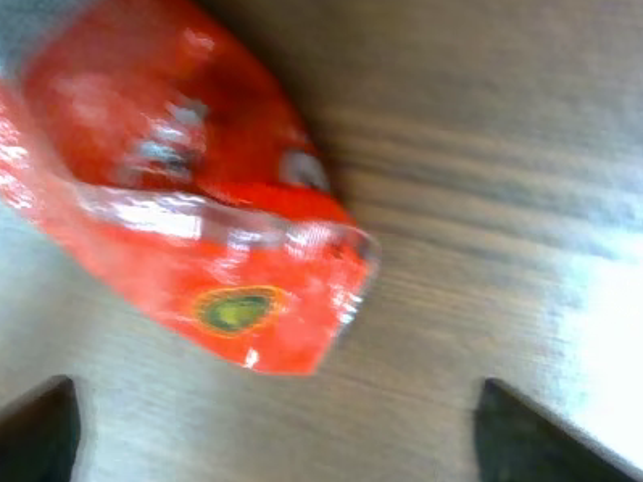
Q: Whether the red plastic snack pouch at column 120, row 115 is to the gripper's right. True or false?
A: false
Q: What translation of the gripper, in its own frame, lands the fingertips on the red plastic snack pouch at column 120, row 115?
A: left 3.4 cm / up 4.2 cm / forward 4.3 cm
